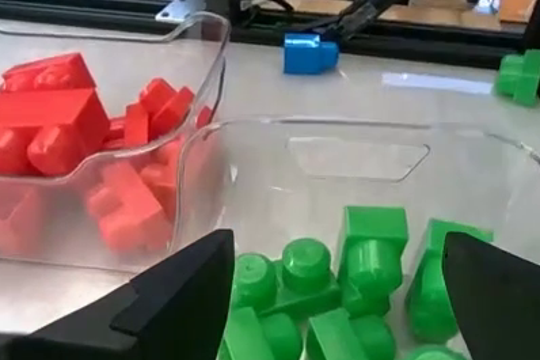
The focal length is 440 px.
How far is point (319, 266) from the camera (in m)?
0.233
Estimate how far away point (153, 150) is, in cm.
21.3
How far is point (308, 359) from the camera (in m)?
0.212
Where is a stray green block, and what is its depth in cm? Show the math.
Pixel: (523, 74)
Edge pixels: (513, 101), (524, 51)
Span in pixels = sqrt((524 - 513)**2 + (101 - 51)**2) = 51 px
Actual span ~ 5.3 cm
Depth = focal length * actual span / span in pixels = 440 * 5.3 / 51 = 45.7 cm
